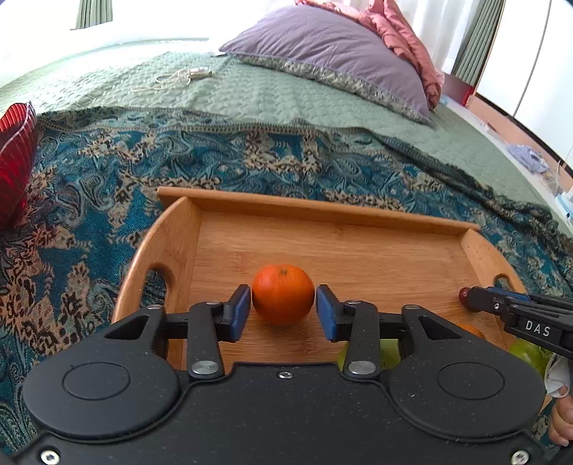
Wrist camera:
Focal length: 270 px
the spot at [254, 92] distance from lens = 52.1 centimeters
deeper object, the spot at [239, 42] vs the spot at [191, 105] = the spot at [239, 42]
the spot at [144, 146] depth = 30.3 centimeters
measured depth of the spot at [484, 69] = 105.7 centimeters
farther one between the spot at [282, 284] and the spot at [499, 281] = the spot at [499, 281]
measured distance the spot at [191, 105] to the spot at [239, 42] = 46.2 centimeters
